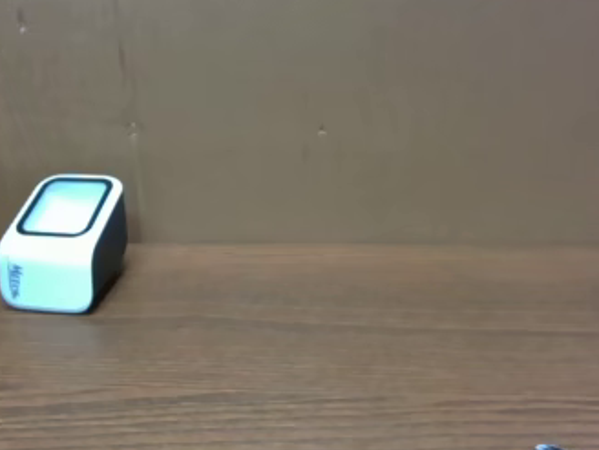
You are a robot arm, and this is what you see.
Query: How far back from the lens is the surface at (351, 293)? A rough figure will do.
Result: 54 cm
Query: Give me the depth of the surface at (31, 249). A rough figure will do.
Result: 48 cm
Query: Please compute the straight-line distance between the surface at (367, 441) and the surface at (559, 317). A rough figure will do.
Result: 23 cm
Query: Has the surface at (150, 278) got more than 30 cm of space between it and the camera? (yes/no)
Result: yes
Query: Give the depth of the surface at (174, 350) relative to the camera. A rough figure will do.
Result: 45 cm
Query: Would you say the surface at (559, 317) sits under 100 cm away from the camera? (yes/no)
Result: yes
